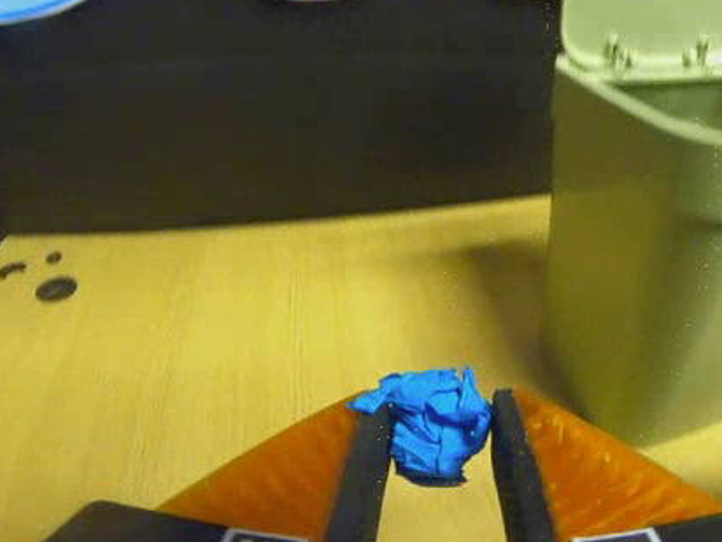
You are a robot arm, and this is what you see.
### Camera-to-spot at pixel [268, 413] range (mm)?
455 mm

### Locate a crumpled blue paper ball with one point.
[430, 416]

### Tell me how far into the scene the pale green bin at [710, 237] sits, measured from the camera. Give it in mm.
237 mm

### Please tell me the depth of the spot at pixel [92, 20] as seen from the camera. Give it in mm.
439 mm

